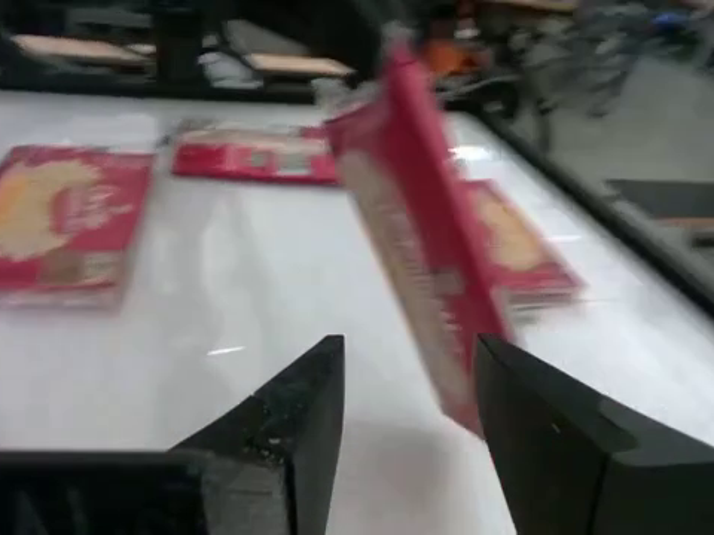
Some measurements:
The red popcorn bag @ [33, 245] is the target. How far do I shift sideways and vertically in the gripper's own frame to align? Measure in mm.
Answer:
left by 204 mm; down by 29 mm
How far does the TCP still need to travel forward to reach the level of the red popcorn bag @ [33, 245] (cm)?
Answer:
17.1 cm
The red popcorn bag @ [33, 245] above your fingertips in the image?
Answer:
yes
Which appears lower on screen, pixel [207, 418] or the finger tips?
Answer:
pixel [207, 418]
